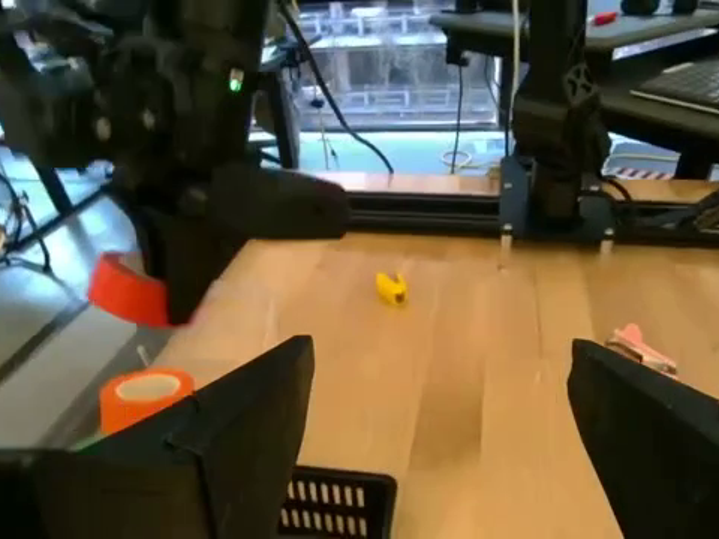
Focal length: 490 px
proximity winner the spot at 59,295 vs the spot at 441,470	the spot at 441,470
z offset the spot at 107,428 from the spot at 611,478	25.9 centimeters
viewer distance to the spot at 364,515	27.4 centimeters
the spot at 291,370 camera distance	8.9 centimeters
